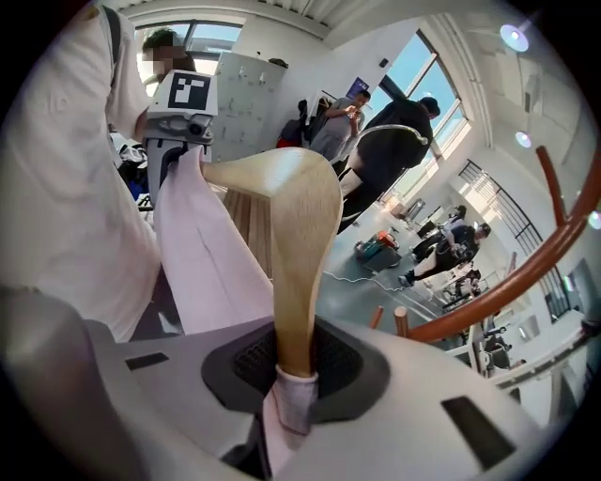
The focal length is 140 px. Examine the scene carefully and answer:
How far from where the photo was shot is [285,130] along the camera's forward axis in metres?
1.912

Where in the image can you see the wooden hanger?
(296, 234)

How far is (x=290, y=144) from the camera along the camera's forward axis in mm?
2062

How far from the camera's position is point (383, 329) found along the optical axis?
134.2 cm

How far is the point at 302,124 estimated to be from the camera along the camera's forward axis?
1914 millimetres

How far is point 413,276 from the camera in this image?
6.651 ft

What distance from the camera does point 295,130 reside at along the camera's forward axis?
1.906 m
